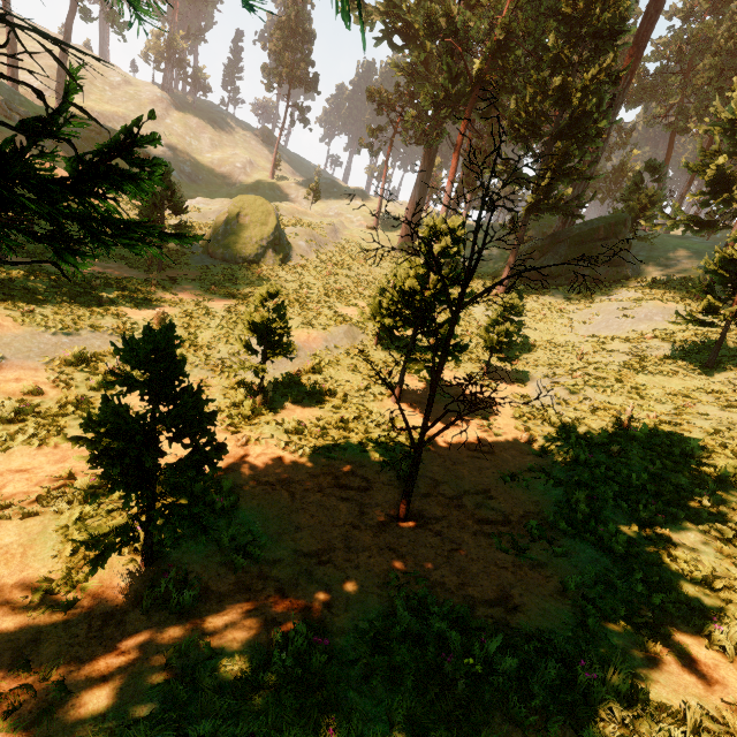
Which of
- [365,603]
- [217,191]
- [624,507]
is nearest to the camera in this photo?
[365,603]

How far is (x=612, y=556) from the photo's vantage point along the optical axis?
270 inches

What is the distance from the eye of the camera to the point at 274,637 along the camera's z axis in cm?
439

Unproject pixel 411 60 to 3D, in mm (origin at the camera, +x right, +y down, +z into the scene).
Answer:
(4442, -31687, 37906)

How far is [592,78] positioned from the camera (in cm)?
2306

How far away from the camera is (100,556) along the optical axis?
14.7 ft

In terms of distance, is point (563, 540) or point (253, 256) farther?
point (253, 256)

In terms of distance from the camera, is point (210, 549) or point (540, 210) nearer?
point (210, 549)

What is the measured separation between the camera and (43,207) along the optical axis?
12.8ft

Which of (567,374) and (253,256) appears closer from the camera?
(567,374)

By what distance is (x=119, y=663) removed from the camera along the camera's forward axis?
421 centimetres

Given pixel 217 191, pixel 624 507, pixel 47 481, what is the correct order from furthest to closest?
pixel 217 191, pixel 624 507, pixel 47 481

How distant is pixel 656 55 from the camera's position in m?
50.0

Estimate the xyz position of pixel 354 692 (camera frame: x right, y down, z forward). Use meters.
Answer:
(-0.16, 3.57, 4.05)

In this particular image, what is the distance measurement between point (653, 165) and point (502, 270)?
14702 mm

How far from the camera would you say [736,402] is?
40.0 feet

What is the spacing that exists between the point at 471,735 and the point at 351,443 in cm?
647

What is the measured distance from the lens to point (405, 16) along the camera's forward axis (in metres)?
30.0

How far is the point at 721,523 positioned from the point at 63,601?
37.0ft

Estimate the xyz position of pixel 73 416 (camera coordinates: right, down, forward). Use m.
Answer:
(-7.29, 1.18, 9.09)

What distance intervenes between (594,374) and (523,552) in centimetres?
1113

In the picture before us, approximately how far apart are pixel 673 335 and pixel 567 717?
20936mm

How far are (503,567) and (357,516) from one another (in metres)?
2.79
